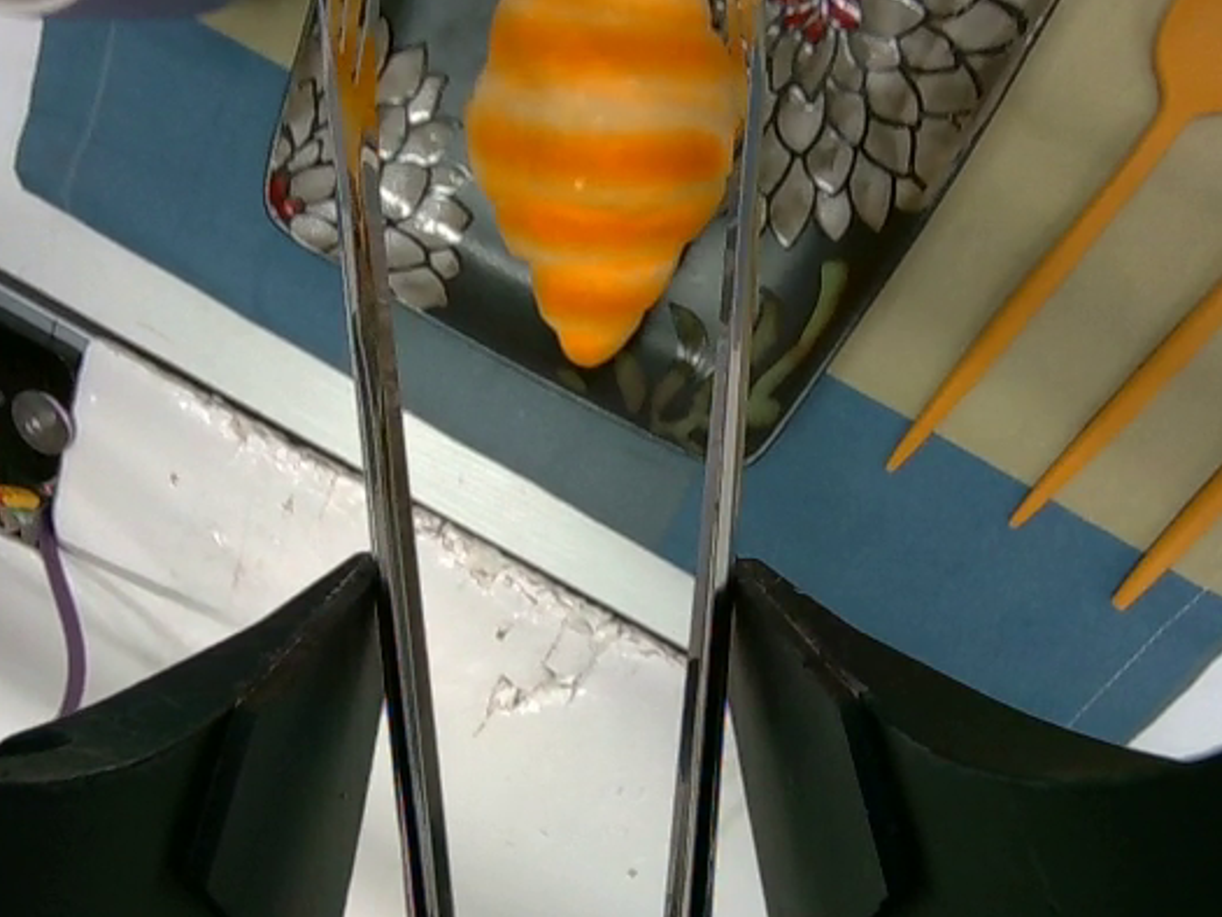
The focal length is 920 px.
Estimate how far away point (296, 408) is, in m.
0.373
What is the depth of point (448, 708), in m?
0.413
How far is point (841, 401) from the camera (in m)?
0.308
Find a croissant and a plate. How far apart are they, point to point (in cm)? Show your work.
Croissant: at (604, 145), depth ≈ 24.2 cm
Plate: at (911, 54), depth ≈ 25.4 cm
Gap across the image ≈ 9.2 cm
Depth gap = 25.4 - 24.2 = 1.2 cm
Total distance = √(gap across the image² + depth gap²) = √(9.2² + 1.2²) = 9.3 cm
